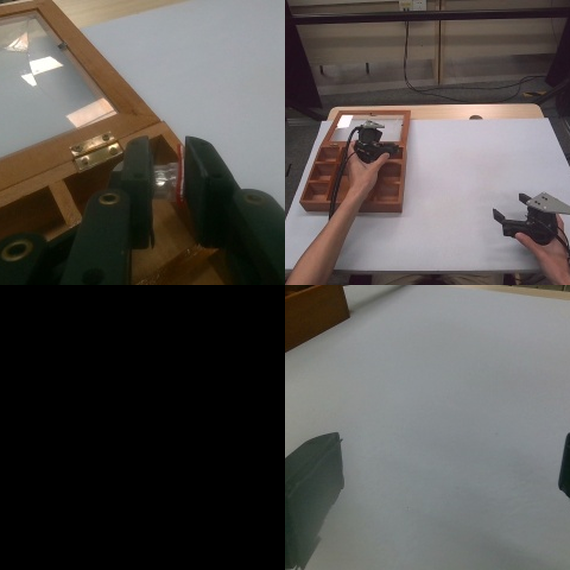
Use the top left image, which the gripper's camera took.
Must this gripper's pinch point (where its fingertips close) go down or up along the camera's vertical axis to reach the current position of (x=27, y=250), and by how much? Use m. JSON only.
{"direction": "down", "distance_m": 0.016}

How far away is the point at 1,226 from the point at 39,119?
92 mm

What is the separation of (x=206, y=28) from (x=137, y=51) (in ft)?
0.296

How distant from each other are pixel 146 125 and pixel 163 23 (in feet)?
0.578

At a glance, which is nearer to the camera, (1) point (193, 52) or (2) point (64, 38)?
(2) point (64, 38)

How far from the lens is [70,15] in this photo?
29.5cm

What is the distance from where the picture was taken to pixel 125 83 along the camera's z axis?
17.1cm

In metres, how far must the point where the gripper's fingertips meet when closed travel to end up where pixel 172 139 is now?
0.029

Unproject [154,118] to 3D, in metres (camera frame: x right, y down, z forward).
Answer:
(0.007, -0.014, 0.151)

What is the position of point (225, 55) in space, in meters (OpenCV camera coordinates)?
(0.084, -0.089, 0.263)

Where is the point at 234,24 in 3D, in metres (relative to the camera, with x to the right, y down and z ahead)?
(0.105, -0.135, 0.293)

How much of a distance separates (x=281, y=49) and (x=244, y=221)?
0.282m

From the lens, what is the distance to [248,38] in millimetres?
283

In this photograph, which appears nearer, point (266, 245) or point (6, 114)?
point (266, 245)

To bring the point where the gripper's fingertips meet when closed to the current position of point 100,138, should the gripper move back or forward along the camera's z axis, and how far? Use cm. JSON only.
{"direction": "forward", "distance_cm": 2.5}

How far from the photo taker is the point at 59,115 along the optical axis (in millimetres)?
198

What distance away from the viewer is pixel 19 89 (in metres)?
0.205

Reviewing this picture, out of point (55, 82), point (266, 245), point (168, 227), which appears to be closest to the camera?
point (266, 245)

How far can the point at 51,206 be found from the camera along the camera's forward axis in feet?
0.442

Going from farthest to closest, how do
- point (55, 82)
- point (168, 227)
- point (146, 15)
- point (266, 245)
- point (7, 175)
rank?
1. point (146, 15)
2. point (55, 82)
3. point (168, 227)
4. point (7, 175)
5. point (266, 245)

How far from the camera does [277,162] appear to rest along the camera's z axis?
204mm

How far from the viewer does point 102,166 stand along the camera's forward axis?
0.134 metres

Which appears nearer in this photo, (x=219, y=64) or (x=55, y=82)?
(x=55, y=82)

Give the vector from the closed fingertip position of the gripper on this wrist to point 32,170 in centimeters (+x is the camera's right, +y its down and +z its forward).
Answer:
(-6.3, 0.6, 1.1)

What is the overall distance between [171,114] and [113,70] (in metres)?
0.062

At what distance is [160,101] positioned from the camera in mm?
219

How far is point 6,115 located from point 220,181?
0.569ft
